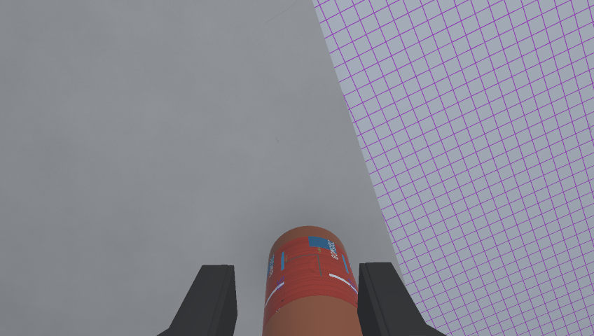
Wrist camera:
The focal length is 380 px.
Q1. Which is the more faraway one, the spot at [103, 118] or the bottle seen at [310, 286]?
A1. The spot at [103, 118].

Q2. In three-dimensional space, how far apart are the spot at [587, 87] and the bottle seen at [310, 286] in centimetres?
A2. 19.9cm.

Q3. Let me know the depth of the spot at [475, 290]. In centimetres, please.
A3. 25.9cm.

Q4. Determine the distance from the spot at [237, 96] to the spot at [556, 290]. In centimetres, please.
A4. 25.1cm.

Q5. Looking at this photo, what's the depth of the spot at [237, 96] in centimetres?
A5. 21.6cm.

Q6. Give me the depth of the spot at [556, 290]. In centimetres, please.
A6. 26.1cm.

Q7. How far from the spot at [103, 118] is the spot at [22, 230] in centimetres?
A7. 9.1cm.

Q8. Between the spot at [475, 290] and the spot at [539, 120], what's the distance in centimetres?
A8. 11.9cm.

